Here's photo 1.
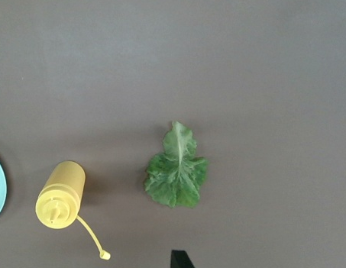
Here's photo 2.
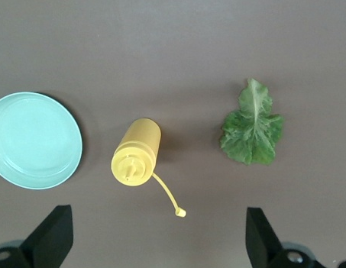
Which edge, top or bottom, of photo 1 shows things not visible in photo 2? Top
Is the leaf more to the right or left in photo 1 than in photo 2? Left
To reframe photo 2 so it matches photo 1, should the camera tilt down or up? Up
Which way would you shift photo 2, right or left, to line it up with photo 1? Left
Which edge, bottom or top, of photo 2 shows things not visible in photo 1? Bottom
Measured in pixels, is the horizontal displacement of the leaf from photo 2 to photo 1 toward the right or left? Left
